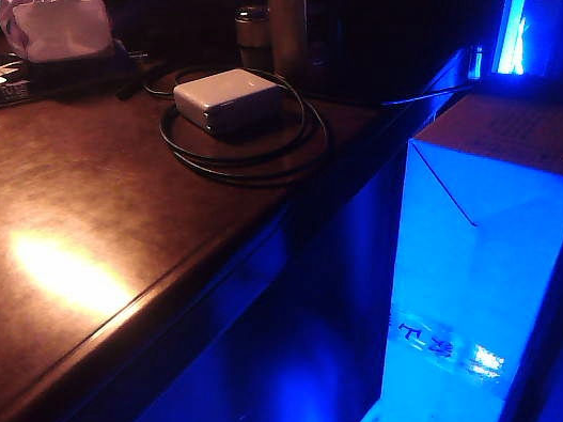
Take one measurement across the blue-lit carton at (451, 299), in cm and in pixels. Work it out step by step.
Actual size ≈ 11.3 cm
Edges: (394, 279), (532, 327)
Size in pixels = sqrt((532 - 394)^2 + (327 - 279)^2) = 146 px
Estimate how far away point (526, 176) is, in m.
0.314
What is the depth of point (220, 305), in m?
0.319
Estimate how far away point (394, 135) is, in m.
0.491
